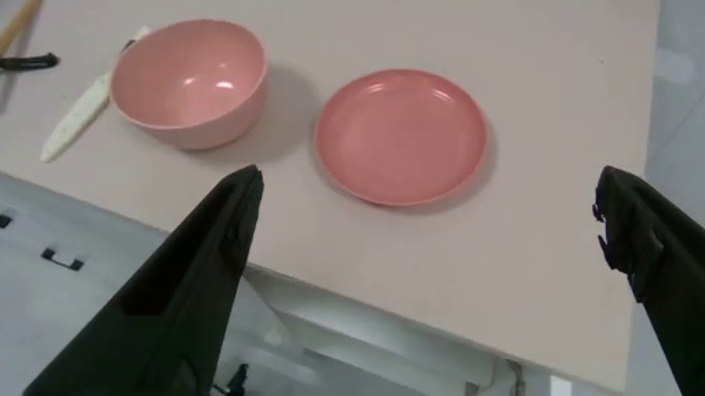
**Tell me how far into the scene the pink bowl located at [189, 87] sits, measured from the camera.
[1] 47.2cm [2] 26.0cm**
[1] 47.2cm

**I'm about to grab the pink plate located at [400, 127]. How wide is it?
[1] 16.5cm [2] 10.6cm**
[1] 16.5cm

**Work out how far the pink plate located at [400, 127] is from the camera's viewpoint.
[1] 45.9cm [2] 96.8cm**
[1] 45.9cm

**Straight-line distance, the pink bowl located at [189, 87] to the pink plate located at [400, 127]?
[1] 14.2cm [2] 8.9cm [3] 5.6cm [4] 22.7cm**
[4] 22.7cm

